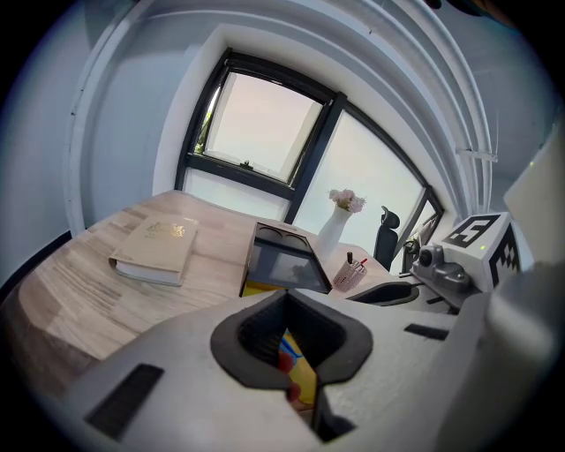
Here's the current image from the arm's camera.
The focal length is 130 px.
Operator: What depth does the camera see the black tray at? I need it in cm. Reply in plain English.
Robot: In this image, the depth of the black tray is roughly 35.1 cm.
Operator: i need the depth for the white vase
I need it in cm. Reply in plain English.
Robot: In this image, the depth of the white vase is roughly 53.3 cm.
